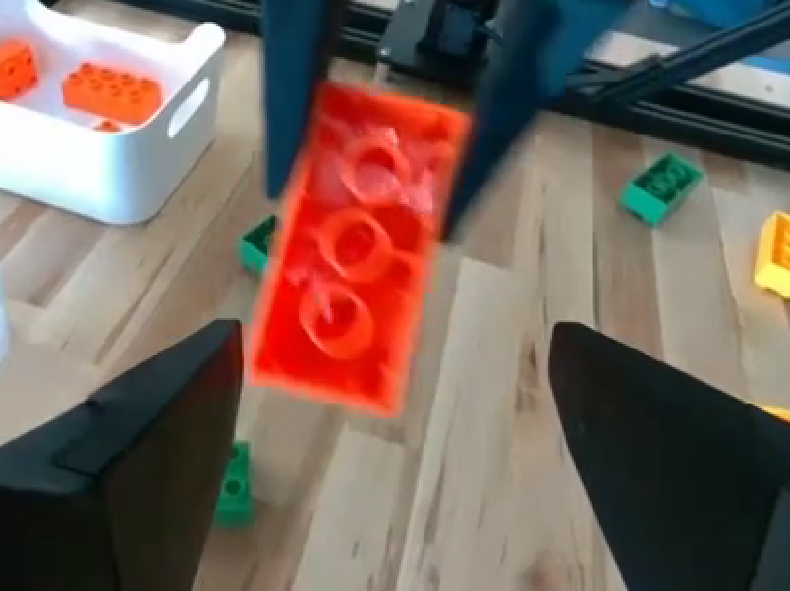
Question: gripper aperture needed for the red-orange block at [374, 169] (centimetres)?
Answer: I'd estimate 2.9 centimetres.

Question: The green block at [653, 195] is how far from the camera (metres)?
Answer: 0.456 metres from the camera.

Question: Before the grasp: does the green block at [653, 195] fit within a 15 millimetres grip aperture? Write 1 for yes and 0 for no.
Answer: 0

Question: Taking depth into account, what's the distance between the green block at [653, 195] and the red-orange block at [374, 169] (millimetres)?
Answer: ~396 millimetres

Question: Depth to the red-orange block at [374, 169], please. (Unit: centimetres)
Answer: Depth: 12.4 centimetres.

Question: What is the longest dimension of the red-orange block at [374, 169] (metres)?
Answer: Around 0.060 metres, longest side.

